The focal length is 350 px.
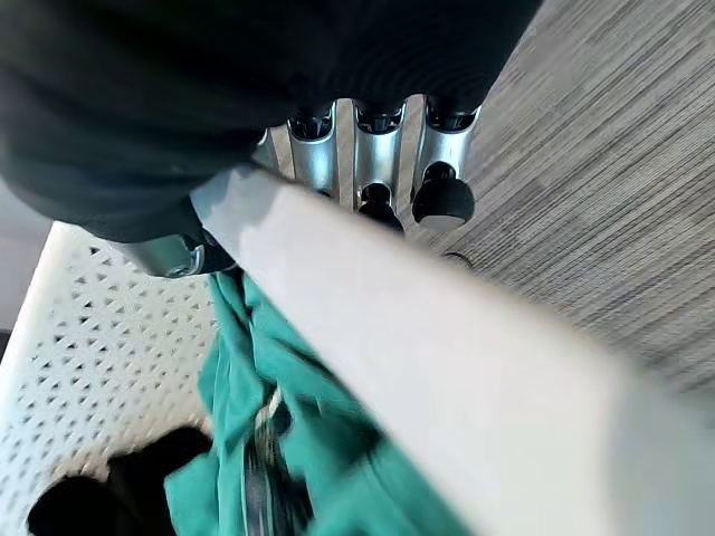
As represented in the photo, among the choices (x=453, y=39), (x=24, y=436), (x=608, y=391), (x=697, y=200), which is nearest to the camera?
(x=608, y=391)

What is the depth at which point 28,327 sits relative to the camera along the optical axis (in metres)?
0.155

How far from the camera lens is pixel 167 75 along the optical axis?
0.156ft

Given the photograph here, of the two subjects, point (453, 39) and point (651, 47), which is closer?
point (453, 39)

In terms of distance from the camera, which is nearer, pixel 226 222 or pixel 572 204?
pixel 226 222

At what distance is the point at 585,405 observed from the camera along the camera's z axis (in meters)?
0.039

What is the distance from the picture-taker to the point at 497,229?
0.709m

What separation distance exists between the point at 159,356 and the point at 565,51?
0.852 meters

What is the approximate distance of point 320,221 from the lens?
62 millimetres

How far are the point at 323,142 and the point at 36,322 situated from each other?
150 mm

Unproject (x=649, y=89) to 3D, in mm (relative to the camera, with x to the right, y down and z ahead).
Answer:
(526, -329, 587)

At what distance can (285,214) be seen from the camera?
6.6 centimetres

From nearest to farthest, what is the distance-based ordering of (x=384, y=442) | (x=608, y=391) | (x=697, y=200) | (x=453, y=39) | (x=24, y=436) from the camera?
(x=608, y=391) → (x=453, y=39) → (x=384, y=442) → (x=24, y=436) → (x=697, y=200)

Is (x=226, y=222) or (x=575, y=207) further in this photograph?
(x=575, y=207)

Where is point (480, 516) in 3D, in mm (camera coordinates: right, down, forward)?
(17, 28, 43)

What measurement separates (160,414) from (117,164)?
213 millimetres

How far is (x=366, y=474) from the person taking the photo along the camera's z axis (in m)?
0.096

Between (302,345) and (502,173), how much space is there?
71.5cm

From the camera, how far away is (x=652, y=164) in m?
0.581

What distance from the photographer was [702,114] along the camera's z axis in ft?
1.780

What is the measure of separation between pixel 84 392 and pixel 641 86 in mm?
863

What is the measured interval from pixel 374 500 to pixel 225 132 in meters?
0.093

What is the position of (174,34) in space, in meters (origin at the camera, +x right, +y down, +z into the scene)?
(-0.020, -0.031, 0.044)
